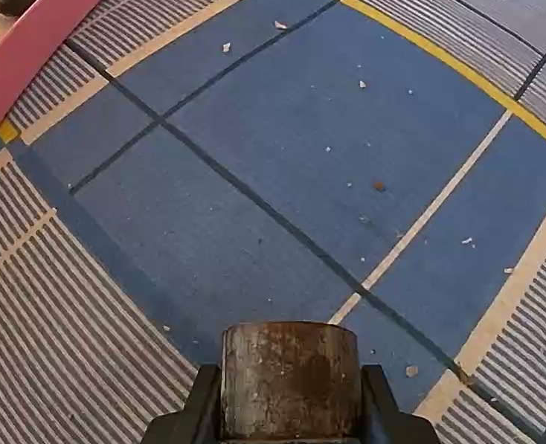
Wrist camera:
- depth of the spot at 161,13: 19.7 cm
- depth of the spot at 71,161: 15.9 cm
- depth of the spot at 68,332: 13.0 cm
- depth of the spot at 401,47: 18.8 cm
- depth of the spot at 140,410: 12.0 cm
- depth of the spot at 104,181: 15.5 cm
